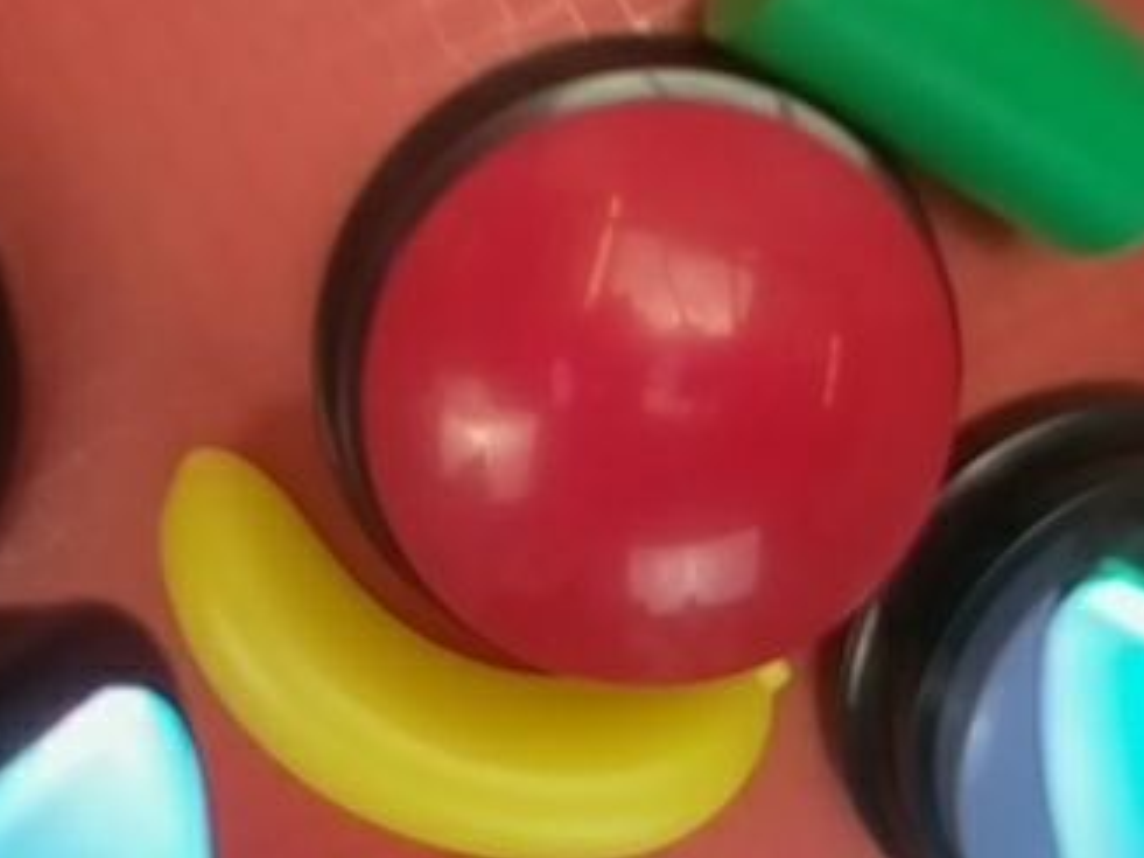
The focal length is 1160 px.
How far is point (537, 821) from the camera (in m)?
0.146
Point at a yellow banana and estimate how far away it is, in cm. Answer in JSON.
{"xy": [467, 754], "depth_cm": 14.4}
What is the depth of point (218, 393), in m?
0.156
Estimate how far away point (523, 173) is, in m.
0.126
